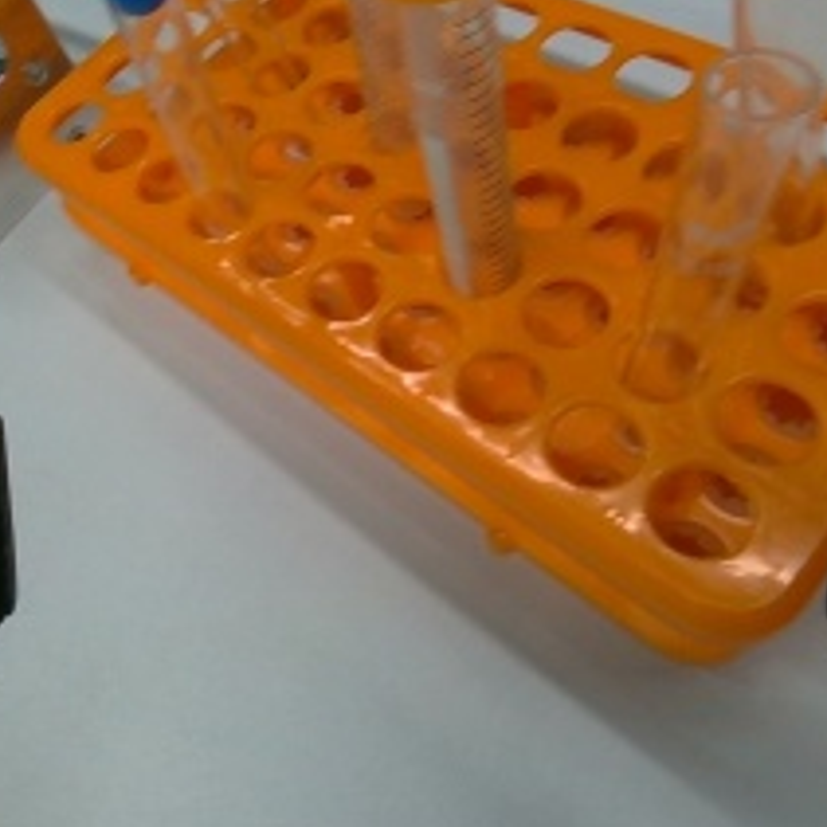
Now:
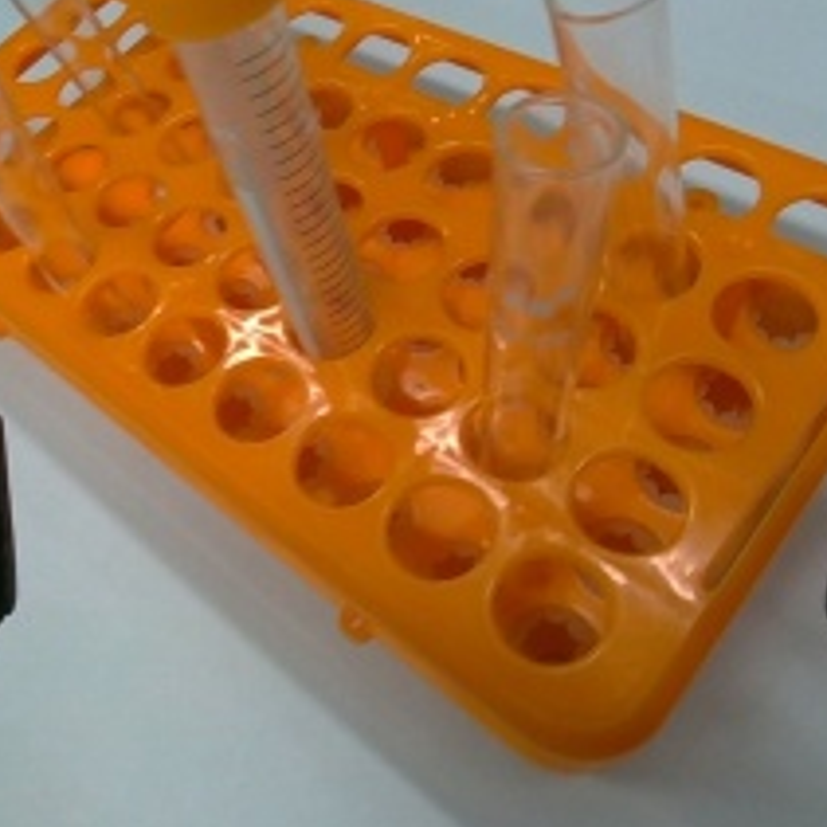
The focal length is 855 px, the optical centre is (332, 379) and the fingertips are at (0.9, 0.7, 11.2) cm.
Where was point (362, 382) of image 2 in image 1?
[513, 318]
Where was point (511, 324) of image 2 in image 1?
[687, 256]
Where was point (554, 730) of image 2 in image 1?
[710, 613]
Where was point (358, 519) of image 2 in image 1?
[516, 438]
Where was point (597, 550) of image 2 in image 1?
[741, 463]
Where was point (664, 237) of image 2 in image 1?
[800, 188]
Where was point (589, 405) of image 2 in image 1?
[728, 337]
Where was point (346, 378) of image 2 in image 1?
[498, 314]
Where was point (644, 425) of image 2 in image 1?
[780, 355]
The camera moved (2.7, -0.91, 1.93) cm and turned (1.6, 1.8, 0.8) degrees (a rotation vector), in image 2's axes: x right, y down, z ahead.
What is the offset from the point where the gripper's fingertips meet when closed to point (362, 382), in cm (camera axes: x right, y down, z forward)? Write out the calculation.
Match in image 1: (513, 318)
Lens distortion: small
Without the rotation = (513, 318) rotated by (-1.6, -1.8, -0.8) degrees = (484, 340)
Disparity in x = 484 - 362 = 122 px
Pixels from centre = 484 - 332 = 152 px
Depth = (focal length · move right - pixels from centre · move ahead) / disparity = (855 · 2.7 - 152 · 1.93) / 122 = (2308.5 - 293.36) / 122 = 2015.14 / 122 = 16.5 cm
Right of the camera = (x - centre x) · depth / focal length = (362 - 332) · 16.5 / 855 = 0.6 cm
Down from the camera = (y - centre y) · depth / focal length = (382 - 379) · 16.5 / 855 = 0.1 cm
From the fingertips = (right, down, depth) - fingertips = (0.6, 0.1, 16.5) - (0.9, 0.7, 11.2) = (-0.3, -0.6, 5.3) cm
Between the fingers? no
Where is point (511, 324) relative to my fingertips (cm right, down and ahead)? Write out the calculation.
Match in image 1: (687, 256)
Lens distortion: small
Without the rotation = (687, 256) rotated by (-1.6, -1.8, -0.8) degrees = (653, 277)
Disparity in x = 653 - 511 = 142 px
Pixels from centre = 653 - 332 = 321 px
Depth = (focal length · move right - pixels from centre · move ahead) / disparity = (855 · 2.7 - 321 · 1.93) / 142 = (2308.5 - 619.53) / 142 = 1688.97 / 142 = 11.9 cm
Right of the camera = (x - centre x) · depth / focal length = (511 - 332) · 11.9 / 855 = 2.5 cm
Down from the camera = (y - centre y) · depth / focal length = (324 - 379) · 11.9 / 855 = -0.8 cm
From the fingertips = (right, down, depth) - fingertips = (2.5, -0.8, 11.9) - (0.9, 0.7, 11.2) = (1.6, -1.5, 0.7) cm
Between the fingers? maybe
